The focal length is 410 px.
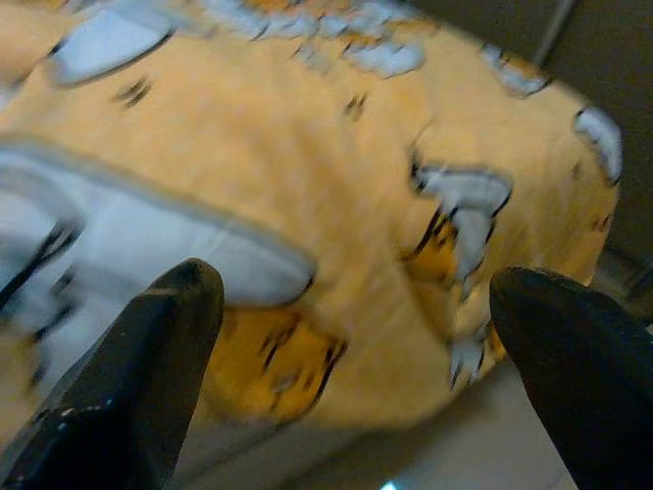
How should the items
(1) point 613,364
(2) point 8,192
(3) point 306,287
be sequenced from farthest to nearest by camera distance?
(3) point 306,287 > (2) point 8,192 > (1) point 613,364

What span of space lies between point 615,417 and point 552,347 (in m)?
0.016

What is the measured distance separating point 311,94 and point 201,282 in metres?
0.279

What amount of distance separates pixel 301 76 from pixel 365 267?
0.172 metres

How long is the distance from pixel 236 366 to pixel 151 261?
11.8 cm

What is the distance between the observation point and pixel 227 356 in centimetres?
33.0

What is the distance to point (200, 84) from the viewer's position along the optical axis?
0.317m

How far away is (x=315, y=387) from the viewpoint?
0.389 meters

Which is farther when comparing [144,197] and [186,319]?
[144,197]

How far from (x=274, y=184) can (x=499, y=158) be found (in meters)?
0.281

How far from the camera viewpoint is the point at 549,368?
81 millimetres

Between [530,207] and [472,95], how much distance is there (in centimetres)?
15.8

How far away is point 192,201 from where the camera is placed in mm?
290

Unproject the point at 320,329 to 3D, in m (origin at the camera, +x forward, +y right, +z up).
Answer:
(0.365, -0.005, -0.076)

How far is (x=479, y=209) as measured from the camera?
453mm

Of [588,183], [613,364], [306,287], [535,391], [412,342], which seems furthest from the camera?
[588,183]

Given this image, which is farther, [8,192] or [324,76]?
[324,76]

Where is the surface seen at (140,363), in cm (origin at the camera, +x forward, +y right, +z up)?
(6.2, -2.8, -1.8)

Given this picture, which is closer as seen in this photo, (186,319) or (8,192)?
(186,319)

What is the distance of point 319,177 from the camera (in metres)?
0.325

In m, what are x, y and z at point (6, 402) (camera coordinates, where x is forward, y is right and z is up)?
(0.242, -0.188, -0.093)

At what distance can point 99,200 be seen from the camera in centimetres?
26.7

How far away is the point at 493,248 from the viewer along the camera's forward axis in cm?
50.0
